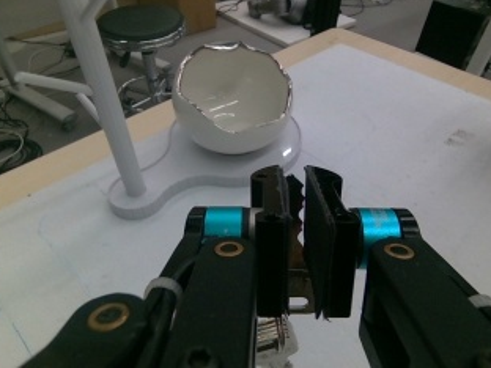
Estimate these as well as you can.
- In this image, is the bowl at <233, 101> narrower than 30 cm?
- Yes
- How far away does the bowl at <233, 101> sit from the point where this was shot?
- It's 429 mm away.
